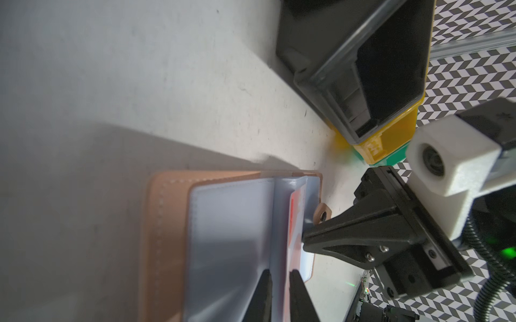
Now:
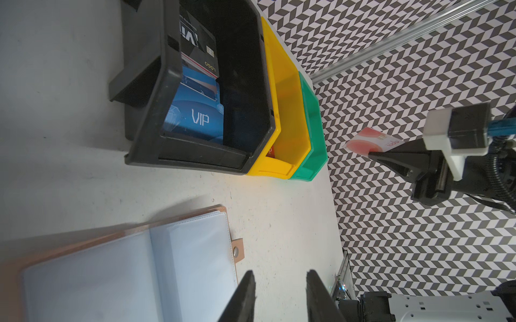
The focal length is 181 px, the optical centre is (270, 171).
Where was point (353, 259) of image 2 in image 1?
hidden
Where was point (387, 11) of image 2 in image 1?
out of view
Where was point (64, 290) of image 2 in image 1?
[205, 219]
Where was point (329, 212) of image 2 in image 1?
hidden
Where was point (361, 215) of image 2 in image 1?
hidden
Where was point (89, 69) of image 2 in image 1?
out of view
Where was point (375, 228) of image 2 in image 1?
hidden
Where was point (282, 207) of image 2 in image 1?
[350, 193]
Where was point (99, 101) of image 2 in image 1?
out of view
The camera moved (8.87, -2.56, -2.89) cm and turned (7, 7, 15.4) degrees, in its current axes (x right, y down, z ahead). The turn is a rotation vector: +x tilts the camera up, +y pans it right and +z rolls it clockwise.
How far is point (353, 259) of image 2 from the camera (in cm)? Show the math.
In image 1: hidden, so can't triangulate
Depth by eye ≈ 78.8 cm
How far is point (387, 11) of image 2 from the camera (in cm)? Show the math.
In image 1: out of view, so can't triangulate
Depth by eye ≈ 57.4 cm
